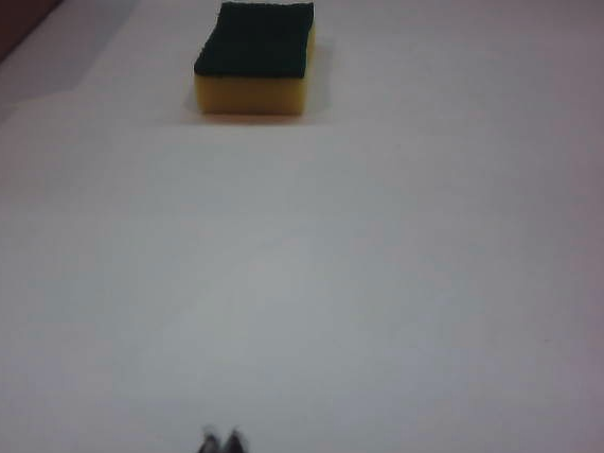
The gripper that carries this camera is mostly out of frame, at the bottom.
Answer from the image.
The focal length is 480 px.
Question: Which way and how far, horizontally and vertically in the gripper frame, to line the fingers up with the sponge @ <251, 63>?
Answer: left: 0.9 cm / up: 2.4 cm

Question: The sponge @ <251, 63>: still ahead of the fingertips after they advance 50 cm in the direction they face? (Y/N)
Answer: N

